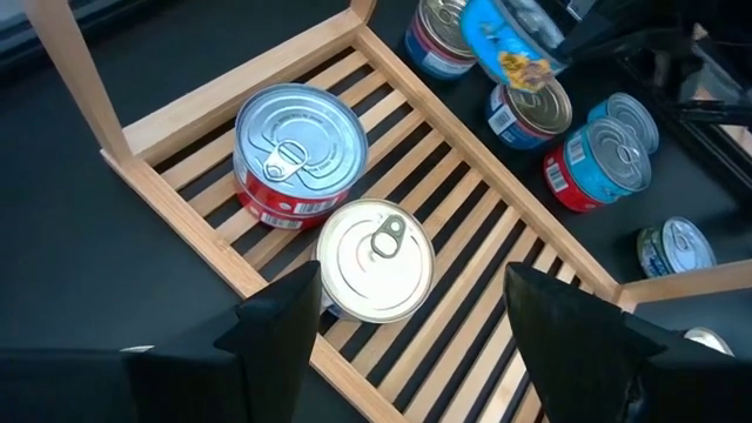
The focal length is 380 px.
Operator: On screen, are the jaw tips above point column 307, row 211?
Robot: No.
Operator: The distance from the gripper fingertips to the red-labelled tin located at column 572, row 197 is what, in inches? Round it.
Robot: Roughly 14 inches.
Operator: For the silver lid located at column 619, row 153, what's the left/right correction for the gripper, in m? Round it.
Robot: Right 0.23 metres.
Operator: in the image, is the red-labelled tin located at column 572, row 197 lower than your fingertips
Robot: No.
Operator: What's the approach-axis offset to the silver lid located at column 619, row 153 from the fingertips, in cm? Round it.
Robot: Roughly 29 centimetres.
